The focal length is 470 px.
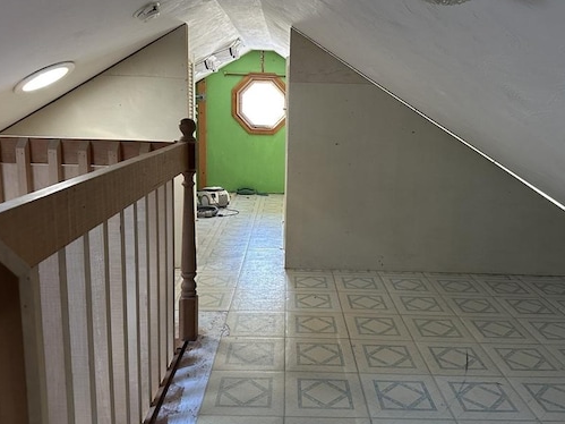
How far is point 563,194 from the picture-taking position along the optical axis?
2.50 m

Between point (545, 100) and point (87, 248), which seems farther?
point (545, 100)

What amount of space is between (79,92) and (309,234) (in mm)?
1832

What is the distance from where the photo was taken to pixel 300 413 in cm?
175

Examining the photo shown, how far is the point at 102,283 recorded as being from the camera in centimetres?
153

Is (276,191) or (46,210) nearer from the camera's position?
(46,210)

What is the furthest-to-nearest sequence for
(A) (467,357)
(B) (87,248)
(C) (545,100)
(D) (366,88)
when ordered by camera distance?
(D) (366,88), (A) (467,357), (C) (545,100), (B) (87,248)

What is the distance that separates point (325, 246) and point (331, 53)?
4.32 ft

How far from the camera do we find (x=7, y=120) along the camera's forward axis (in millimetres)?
3032

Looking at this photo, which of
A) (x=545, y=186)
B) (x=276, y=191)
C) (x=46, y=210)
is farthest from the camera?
(x=276, y=191)

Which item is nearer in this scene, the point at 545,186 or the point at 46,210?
the point at 46,210

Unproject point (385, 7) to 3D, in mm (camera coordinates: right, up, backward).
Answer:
(330, 652, -1478)

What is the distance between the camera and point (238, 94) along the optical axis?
629cm

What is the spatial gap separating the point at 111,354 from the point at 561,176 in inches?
77.7

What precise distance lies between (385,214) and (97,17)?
2.12 m

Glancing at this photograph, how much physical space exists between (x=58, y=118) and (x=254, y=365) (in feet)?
7.28

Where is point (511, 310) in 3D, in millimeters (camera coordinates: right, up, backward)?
(1344, -576, -2699)

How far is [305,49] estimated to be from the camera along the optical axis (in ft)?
10.2

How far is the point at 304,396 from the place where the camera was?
72.8 inches

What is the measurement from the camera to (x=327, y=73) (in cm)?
313

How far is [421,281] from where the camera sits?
124 inches

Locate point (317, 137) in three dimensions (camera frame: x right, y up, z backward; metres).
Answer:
(0.24, 0.51, -3.20)

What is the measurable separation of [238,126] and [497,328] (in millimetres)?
4620
